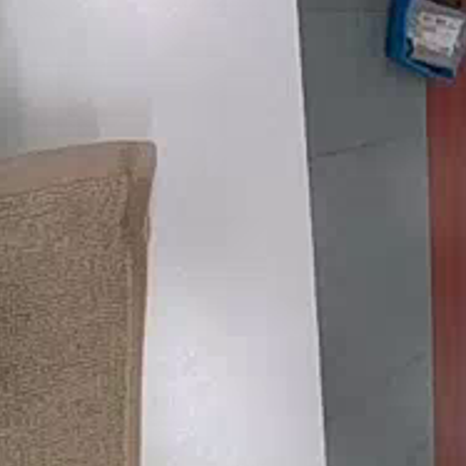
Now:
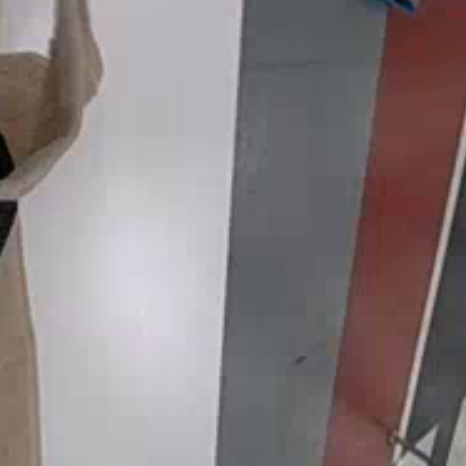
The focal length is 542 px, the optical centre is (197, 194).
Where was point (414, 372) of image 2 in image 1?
out of view
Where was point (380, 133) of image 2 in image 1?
[439, 210]
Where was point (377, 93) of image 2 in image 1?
[429, 169]
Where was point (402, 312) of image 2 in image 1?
out of view
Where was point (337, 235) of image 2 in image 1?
[411, 329]
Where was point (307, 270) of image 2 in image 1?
[384, 373]
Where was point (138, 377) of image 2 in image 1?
out of view
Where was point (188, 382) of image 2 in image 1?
out of view
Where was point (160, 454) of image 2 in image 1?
out of view
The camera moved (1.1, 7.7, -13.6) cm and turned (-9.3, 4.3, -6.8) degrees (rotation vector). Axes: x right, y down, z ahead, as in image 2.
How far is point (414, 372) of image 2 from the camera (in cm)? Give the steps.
In image 1: out of view, so can't triangulate
Estimated depth: about 310.3 cm
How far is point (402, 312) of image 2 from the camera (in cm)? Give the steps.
In image 1: out of view, so can't triangulate
Estimated depth: about 280.4 cm
